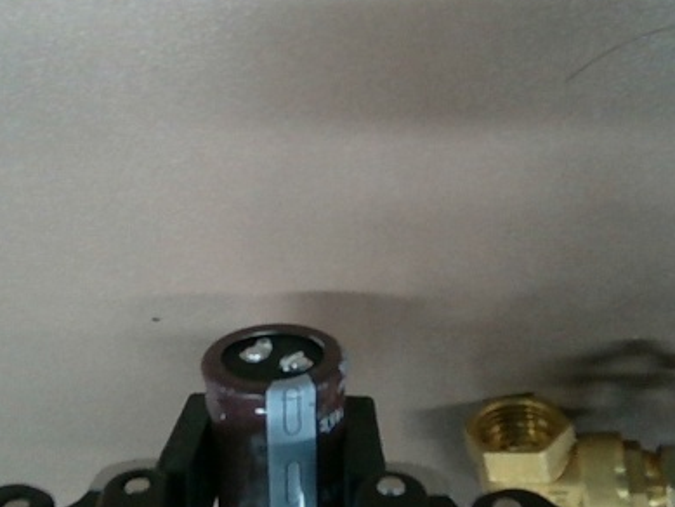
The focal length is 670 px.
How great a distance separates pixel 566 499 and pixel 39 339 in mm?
143

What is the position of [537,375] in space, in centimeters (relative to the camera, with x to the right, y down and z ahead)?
(5.3, 3.2, 18.1)

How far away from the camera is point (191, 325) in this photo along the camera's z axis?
183 millimetres

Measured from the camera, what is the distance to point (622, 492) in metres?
0.16

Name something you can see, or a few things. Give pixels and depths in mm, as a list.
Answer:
- valve [665,467]: 159 mm
- capacitor [275,467]: 135 mm

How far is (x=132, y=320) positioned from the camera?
184 millimetres

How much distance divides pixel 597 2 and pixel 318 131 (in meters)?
0.07

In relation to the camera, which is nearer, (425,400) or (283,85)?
(283,85)

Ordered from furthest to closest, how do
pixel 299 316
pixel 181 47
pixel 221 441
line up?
1. pixel 299 316
2. pixel 181 47
3. pixel 221 441

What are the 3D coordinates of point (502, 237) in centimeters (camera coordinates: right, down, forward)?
(4.1, -0.4, 17.0)

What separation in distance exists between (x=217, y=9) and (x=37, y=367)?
11.2cm

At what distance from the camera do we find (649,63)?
154 mm

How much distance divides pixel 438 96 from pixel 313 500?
3.72 inches

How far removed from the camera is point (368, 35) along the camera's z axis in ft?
0.51

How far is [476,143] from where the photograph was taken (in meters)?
0.16

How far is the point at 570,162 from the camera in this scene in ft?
0.54

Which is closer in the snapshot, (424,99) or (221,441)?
(221,441)

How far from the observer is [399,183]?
0.549 feet
